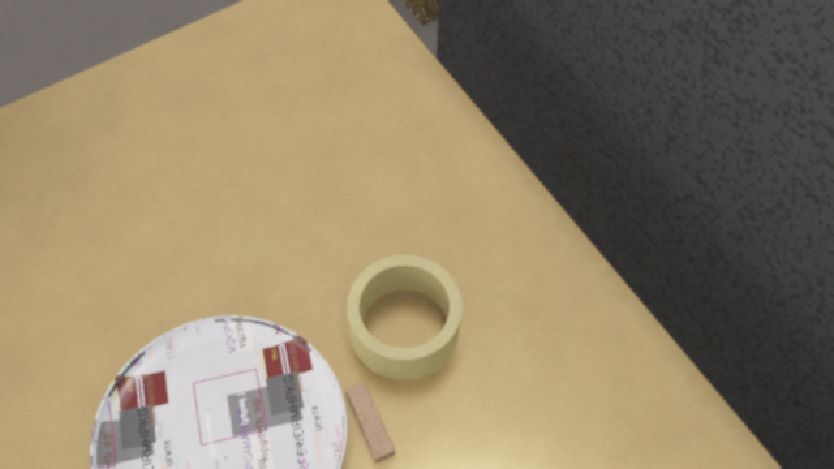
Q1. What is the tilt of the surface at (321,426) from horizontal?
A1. 1 deg

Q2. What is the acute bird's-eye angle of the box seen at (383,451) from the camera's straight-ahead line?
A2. 26 deg

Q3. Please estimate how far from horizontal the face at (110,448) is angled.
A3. 19 deg

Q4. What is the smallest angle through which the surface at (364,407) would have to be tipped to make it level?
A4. 1 deg

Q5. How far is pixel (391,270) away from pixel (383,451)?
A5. 152 mm

